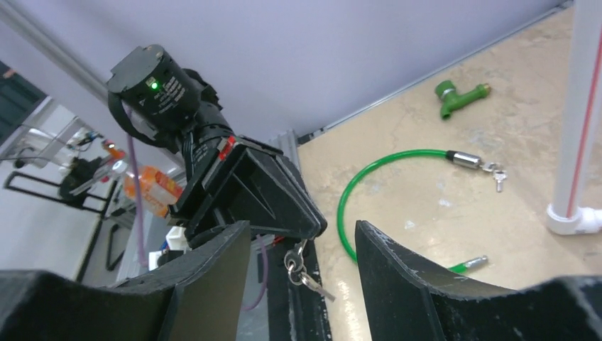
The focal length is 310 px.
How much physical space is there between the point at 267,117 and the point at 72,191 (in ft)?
4.197

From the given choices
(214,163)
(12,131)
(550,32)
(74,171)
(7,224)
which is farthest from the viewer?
(7,224)

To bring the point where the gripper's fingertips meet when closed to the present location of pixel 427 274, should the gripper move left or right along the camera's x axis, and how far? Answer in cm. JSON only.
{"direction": "right", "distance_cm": 3.4}

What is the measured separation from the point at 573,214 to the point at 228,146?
1.367 feet

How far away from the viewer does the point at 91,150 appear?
1437 mm

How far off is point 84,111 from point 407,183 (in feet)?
2.724

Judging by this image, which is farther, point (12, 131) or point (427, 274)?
point (12, 131)

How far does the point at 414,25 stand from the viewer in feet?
2.301

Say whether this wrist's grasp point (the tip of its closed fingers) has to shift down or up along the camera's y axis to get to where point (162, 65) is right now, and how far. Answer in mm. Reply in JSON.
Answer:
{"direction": "up", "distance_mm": 113}

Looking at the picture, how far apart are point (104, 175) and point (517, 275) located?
5.304 ft

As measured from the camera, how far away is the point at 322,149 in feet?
2.497

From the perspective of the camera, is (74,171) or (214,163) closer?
(214,163)

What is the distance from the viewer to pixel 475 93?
605 millimetres

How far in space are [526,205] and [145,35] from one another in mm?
773

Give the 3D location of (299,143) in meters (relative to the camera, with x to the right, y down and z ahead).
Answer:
(-0.020, -0.084, 0.847)

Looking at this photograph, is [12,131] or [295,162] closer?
[295,162]

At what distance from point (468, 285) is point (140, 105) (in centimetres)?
26.3

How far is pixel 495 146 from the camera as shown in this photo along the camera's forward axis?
53.9 centimetres

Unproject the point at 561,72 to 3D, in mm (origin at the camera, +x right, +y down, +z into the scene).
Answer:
(472, -189, 565)

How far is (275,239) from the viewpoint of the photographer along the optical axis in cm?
64.1

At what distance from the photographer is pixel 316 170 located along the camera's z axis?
0.728 metres

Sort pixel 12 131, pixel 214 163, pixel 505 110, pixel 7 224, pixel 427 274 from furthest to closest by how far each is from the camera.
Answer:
1. pixel 7 224
2. pixel 12 131
3. pixel 505 110
4. pixel 214 163
5. pixel 427 274

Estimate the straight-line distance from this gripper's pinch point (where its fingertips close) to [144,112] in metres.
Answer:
0.190

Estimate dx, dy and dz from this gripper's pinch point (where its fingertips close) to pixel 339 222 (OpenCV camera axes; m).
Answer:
(0.065, 0.066, 0.445)

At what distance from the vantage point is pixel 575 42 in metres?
0.223

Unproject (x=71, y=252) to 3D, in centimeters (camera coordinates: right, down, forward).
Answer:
(-189.4, 62.6, 245.0)

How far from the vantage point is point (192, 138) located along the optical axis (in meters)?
0.281
